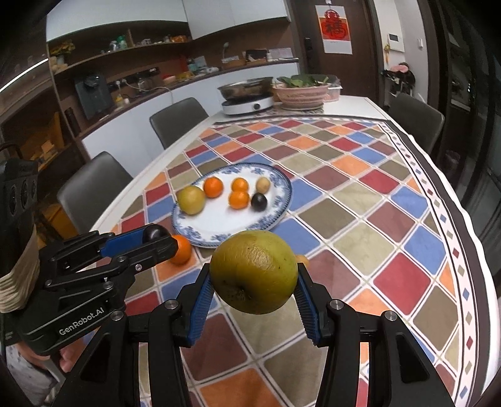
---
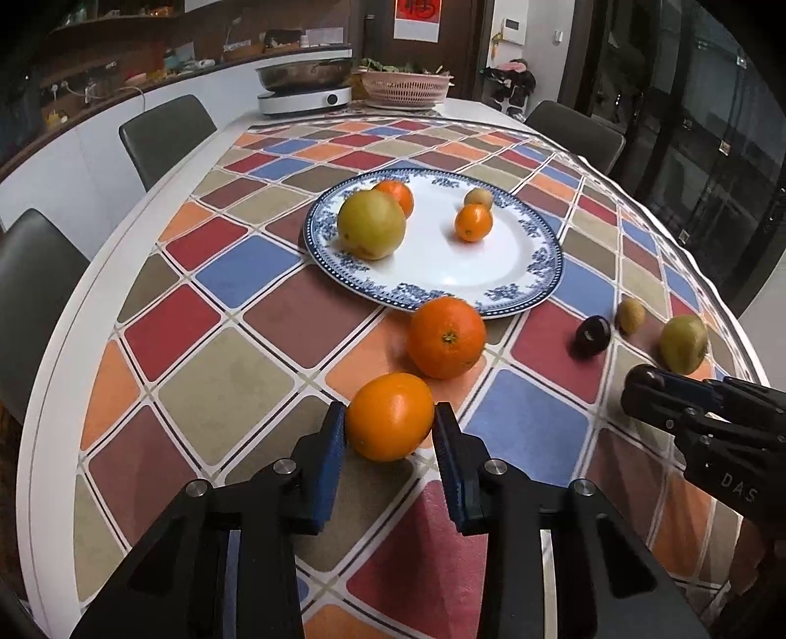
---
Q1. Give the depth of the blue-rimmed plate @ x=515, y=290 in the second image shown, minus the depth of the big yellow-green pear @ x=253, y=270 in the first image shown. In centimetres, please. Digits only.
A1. 10.6

